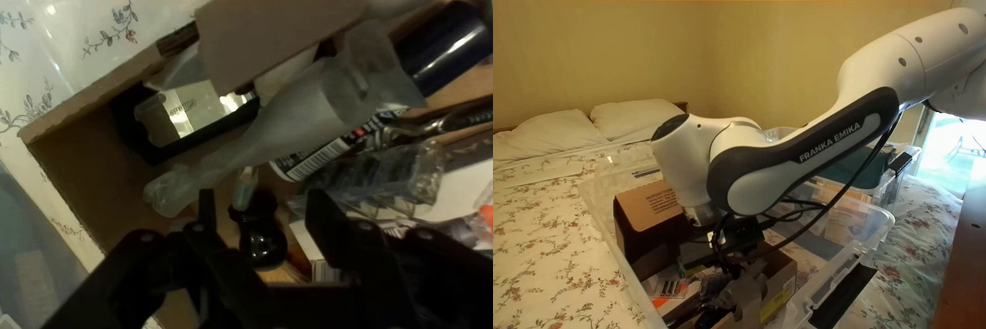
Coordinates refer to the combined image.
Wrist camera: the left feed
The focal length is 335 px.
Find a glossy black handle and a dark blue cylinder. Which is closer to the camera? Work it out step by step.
Glossy black handle: pixel (263, 247), depth: about 23.1 cm
Dark blue cylinder: pixel (442, 47), depth: about 15.5 cm
Depths: 15.5 < 23.1
Answer: dark blue cylinder
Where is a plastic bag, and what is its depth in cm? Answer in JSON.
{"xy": [297, 114], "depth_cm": 15.9}
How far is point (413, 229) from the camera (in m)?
0.122
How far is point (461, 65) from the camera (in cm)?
15.8
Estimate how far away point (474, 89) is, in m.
0.179
